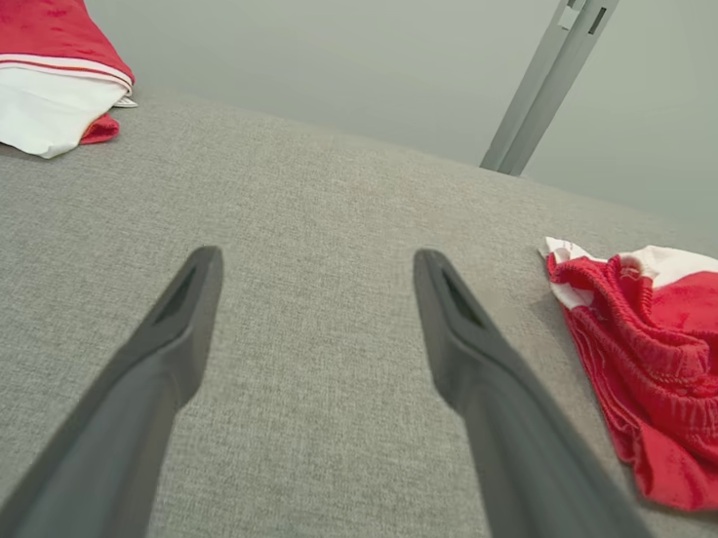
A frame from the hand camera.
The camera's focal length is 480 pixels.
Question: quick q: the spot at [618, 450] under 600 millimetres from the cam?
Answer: yes

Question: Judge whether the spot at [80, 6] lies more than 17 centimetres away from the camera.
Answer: yes

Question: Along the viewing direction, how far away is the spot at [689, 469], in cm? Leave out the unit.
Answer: 21.7

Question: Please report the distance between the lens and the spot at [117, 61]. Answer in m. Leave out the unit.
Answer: 0.360

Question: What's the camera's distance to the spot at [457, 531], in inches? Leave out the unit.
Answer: 7.3

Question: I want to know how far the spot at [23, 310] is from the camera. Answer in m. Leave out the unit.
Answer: 0.188

